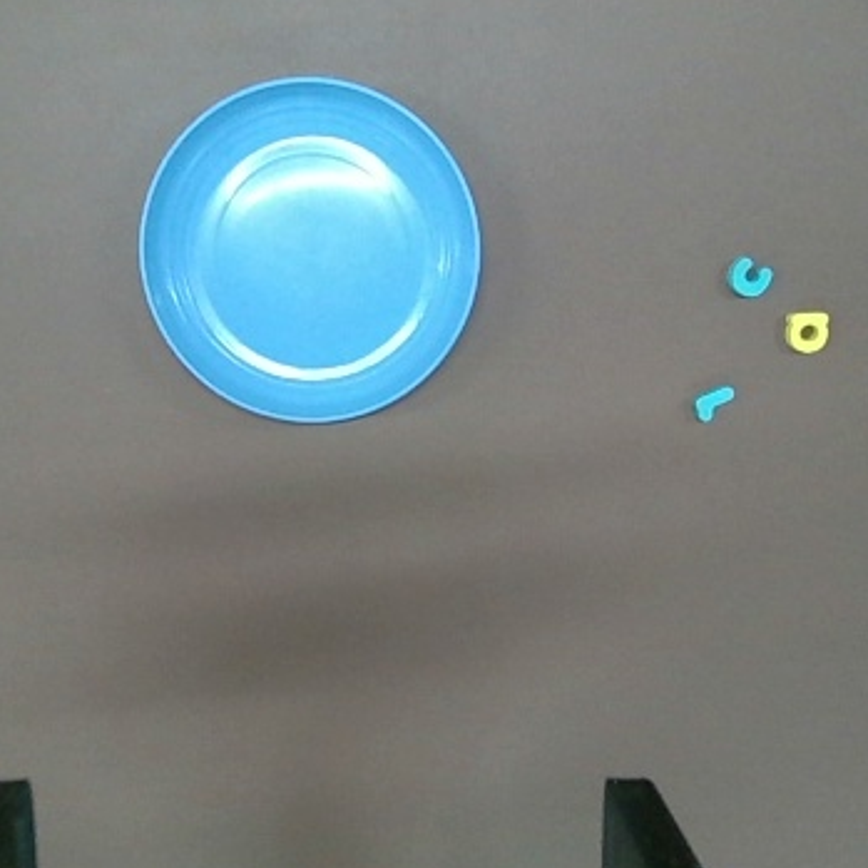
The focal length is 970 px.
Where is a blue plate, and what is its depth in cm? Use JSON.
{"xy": [312, 232], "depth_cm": 57.6}
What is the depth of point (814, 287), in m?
0.603
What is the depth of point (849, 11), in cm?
57.0
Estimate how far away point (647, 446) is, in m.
0.618
